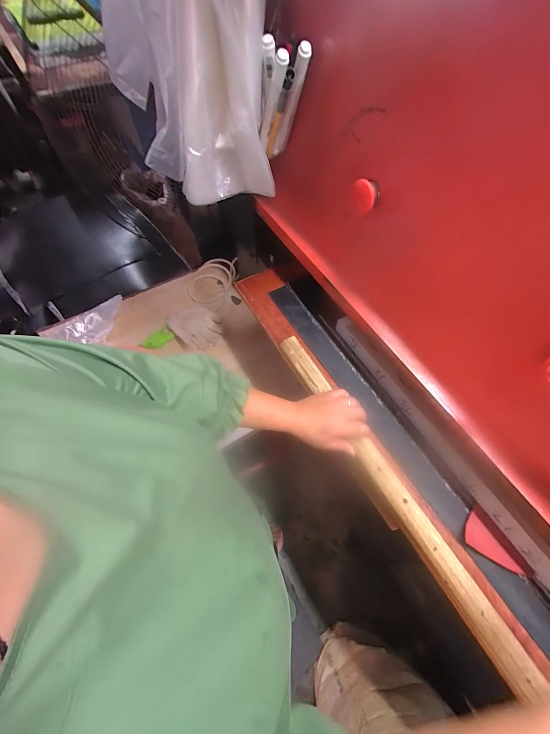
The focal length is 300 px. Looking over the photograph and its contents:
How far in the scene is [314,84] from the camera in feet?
1.309

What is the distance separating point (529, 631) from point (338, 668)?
0.928 metres

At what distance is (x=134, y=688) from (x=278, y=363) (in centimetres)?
81.2

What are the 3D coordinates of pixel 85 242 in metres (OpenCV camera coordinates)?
(-0.892, -0.586, 1.429)

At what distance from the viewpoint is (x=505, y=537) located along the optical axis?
42.9 cm

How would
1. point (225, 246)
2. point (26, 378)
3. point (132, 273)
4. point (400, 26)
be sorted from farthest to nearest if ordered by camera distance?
point (225, 246) → point (132, 273) → point (400, 26) → point (26, 378)

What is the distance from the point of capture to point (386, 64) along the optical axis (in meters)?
0.306

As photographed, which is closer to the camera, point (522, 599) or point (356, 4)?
point (356, 4)

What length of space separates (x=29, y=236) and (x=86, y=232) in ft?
1.094

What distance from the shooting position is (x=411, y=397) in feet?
1.590

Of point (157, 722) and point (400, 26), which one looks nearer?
point (157, 722)

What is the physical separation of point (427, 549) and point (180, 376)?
40.8 centimetres

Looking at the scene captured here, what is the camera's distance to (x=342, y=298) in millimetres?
520

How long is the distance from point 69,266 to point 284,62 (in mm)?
1437

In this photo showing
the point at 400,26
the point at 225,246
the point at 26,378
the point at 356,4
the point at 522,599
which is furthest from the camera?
the point at 225,246

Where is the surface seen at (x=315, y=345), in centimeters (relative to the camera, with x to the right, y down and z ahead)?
(7.9, -4.2, 59.3)

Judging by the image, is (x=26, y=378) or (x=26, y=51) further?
(x=26, y=51)

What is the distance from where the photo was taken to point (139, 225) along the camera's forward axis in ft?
4.674

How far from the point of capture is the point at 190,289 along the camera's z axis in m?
1.054

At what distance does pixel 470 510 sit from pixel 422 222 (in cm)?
41.9

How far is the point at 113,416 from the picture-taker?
0.265 metres

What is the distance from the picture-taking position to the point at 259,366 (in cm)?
96.3

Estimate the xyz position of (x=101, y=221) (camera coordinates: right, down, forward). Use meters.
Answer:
(-0.820, -0.685, 1.437)
